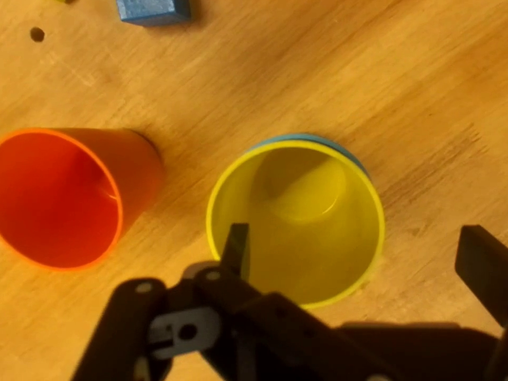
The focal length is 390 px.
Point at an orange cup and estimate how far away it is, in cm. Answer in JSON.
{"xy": [72, 180], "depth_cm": 26.8}
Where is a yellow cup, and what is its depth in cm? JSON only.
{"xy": [295, 189], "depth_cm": 27.0}
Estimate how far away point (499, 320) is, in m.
0.131
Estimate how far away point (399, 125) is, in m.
0.254
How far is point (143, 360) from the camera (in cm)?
8.5
